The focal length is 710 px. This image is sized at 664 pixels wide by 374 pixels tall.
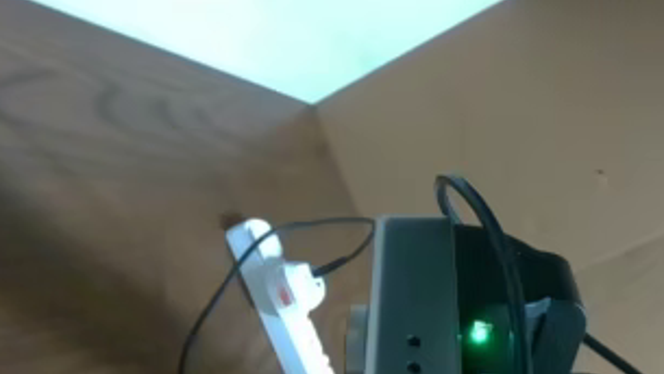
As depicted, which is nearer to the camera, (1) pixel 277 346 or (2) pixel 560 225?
(1) pixel 277 346

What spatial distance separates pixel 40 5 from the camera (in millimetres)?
628

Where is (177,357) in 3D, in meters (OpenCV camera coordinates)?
(-0.120, 0.135, 0.565)

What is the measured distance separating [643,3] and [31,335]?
836 mm

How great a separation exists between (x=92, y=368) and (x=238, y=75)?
21.17 inches

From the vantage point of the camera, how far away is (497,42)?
1.011 m

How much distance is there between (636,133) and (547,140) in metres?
0.121

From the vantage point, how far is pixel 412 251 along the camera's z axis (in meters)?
0.104

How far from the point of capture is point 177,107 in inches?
30.02

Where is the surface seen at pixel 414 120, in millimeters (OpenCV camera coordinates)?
(131, -103, 1108)

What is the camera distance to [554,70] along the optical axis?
3.199 feet

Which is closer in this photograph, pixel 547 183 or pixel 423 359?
pixel 423 359

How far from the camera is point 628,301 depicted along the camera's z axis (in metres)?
0.930

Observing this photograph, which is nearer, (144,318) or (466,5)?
(144,318)

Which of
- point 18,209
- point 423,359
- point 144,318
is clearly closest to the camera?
point 423,359

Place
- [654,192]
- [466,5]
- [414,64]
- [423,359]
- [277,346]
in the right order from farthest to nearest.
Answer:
[414,64] > [466,5] > [654,192] > [277,346] > [423,359]

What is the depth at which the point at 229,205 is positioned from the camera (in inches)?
30.05

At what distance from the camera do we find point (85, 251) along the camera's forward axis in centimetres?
53.1

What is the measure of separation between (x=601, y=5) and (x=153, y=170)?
0.644 meters

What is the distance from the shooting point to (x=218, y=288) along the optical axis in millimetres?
665

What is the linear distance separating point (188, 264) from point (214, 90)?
0.292m

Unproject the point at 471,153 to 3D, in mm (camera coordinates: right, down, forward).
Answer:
(205, -49, 1026)

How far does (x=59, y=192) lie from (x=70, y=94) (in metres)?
0.106
